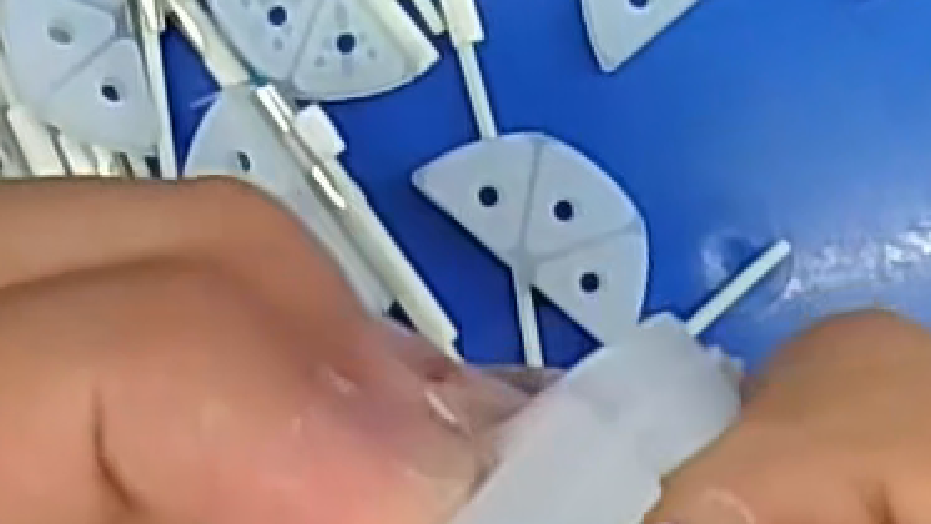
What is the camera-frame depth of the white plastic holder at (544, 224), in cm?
23.6
